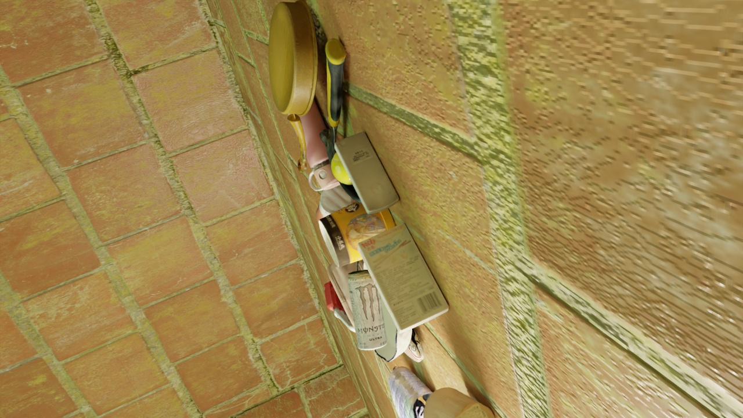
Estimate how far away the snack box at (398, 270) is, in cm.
83.9
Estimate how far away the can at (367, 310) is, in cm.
102.0
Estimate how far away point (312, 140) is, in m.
1.101
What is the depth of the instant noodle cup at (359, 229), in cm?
96.5
